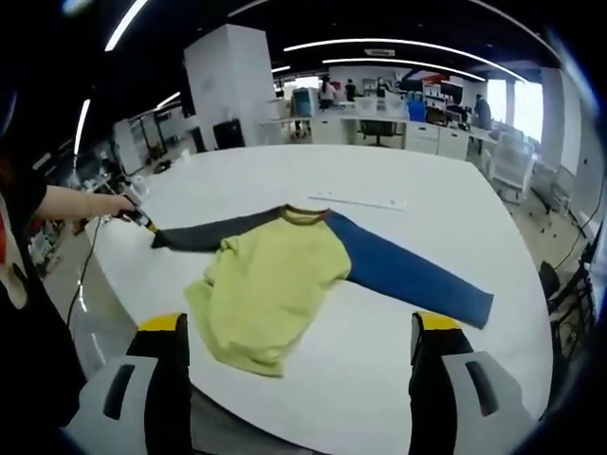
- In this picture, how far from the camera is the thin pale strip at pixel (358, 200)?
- ~57.5 centimeters
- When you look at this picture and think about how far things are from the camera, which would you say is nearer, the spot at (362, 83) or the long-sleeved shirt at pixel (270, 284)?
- the long-sleeved shirt at pixel (270, 284)
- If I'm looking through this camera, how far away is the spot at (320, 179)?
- ~71.6 centimeters
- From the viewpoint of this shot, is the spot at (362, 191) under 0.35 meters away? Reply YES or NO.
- NO
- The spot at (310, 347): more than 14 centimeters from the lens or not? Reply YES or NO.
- YES
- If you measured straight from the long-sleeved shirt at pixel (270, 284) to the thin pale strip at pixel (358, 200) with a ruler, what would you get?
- ~36.3 centimeters
